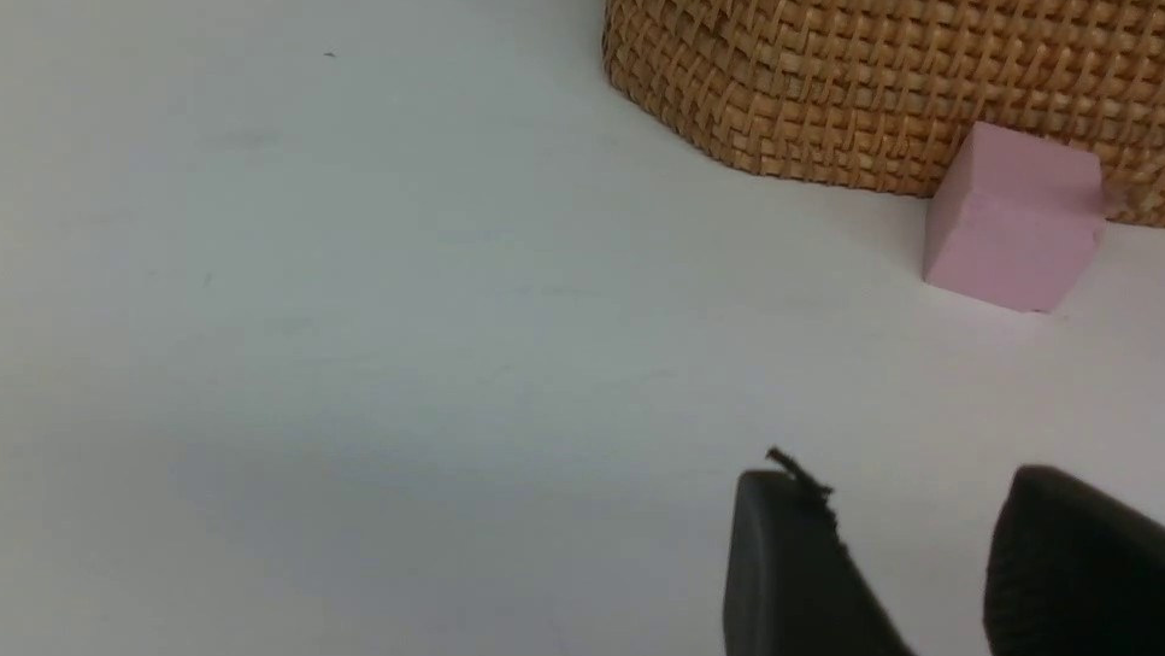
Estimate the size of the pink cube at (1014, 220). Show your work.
True span ≈ 4.4 cm
Endpoints: (934, 197), (1097, 244)
Span in pixels = √((1097 - 934)² + (244 - 197)²) = 170 px
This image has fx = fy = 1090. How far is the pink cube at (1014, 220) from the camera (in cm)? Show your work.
Distance = focal length · true span / span in pixels = 1090 · 4.4 / 170 = 28.2 cm
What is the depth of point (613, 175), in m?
0.323
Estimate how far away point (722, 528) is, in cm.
24.1
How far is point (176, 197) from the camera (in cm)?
29.5
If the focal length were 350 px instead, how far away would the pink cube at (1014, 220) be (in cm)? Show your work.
Distance = focal length · true span / span in pixels = 350 · 4.4 / 170 = 9.1 cm
